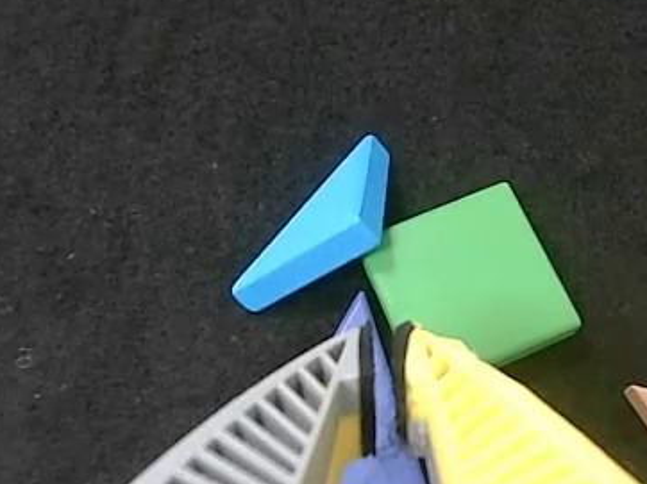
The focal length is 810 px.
[request] Determine the physical width of the green square. Give it in centimeters.
[reply] I'd say 3.5 centimeters.
[request] wondering how long the blue triangle at x=335, y=229 is
Give it in centimeters.
[reply] Looks like 3.8 centimeters.
[request] The blue triangle at x=335, y=229 from the green square at x=462, y=270, distance? Give it in centimeters.
[reply] Roughly 2.8 centimeters.
